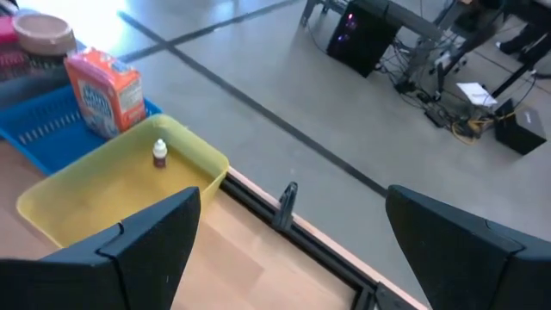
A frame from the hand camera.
Operator: Figure out the distance from the fingertips to the yellow bin near [112, 183]. Use meters. Return JSON.
Robot: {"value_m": 0.33}
Operator: How deep is the small bottle near [159, 147] relative to the fingertips, in the gripper's pointing direction? Use meters. Return JSON.
Robot: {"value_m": 0.25}
Operator: Left or right of the gripper: the small bottle near [159, 147]? Return JSON.
Robot: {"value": "left"}
